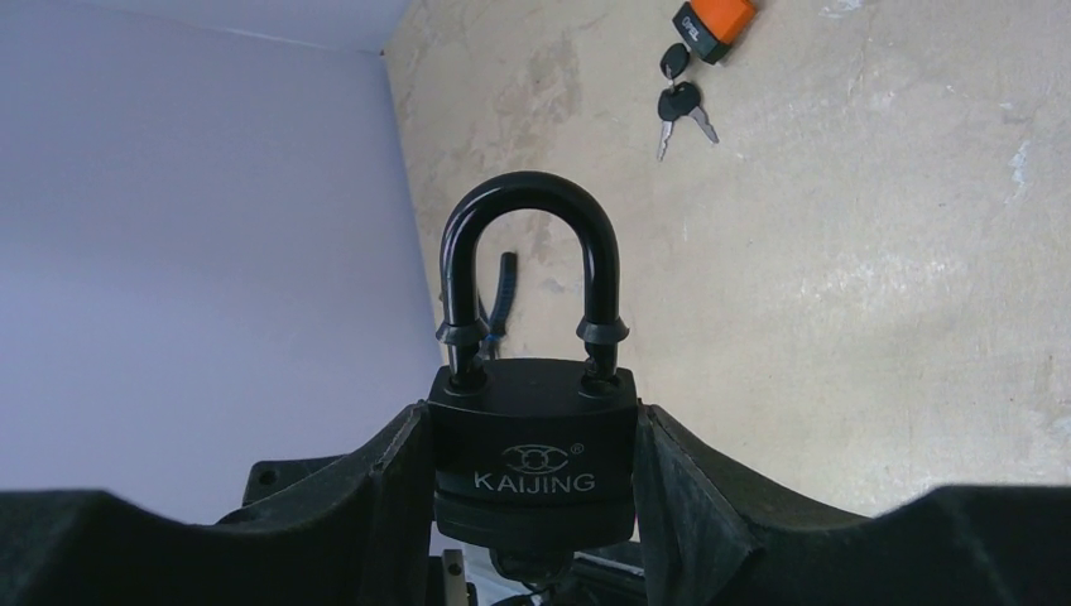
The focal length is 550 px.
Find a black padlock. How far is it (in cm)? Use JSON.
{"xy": [533, 417], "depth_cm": 13.0}
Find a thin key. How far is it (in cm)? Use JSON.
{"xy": [667, 112], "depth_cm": 42.3}
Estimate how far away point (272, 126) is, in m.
0.76
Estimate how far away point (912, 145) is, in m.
0.30
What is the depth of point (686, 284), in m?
0.44
